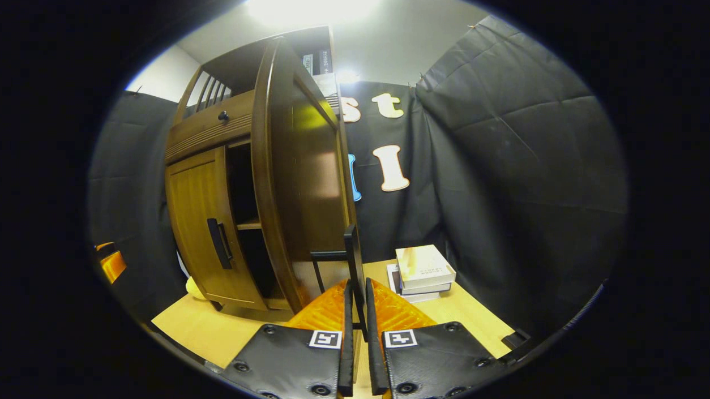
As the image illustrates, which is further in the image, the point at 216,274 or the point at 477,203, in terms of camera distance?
the point at 477,203

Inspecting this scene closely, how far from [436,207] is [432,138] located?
0.51m

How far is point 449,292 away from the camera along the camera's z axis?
50.6cm

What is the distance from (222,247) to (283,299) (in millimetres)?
246

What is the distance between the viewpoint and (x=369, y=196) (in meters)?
1.16

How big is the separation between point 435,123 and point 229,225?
121.6 cm

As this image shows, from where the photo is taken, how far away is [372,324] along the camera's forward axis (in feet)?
0.23

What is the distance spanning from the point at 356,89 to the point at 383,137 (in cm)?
53.3

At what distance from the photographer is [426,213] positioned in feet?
3.68

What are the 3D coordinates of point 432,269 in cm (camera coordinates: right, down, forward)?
(26.2, 26.6, 53.6)

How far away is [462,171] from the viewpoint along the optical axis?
2.722ft

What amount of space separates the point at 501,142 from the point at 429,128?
0.66 meters

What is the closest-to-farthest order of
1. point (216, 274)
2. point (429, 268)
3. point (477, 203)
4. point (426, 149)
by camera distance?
1. point (216, 274)
2. point (429, 268)
3. point (477, 203)
4. point (426, 149)

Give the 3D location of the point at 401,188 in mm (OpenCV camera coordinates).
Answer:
(300, -80, 1156)

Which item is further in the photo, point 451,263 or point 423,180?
point 423,180

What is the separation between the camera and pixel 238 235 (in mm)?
356

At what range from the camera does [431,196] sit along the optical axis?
43.34 inches

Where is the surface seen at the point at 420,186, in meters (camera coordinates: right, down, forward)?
(0.432, -0.099, 1.146)

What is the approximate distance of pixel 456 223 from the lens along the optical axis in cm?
90.3

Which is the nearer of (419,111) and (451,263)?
(451,263)

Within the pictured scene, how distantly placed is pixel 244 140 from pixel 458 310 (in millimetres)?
785

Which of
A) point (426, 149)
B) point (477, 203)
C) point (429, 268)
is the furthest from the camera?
point (426, 149)

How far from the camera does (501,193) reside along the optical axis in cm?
56.7
